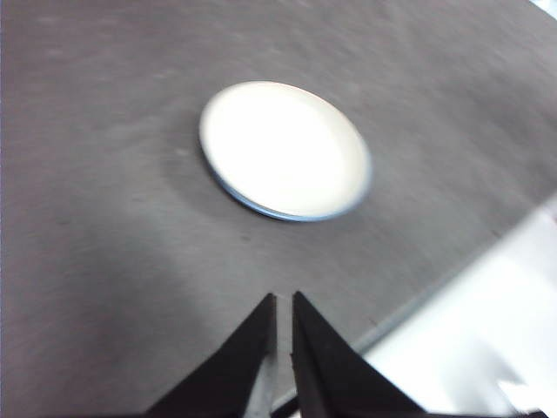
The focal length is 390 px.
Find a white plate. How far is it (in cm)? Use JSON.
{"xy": [283, 149], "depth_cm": 49.6}
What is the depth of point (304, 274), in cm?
41.9
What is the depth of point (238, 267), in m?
0.408
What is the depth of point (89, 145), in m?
0.454
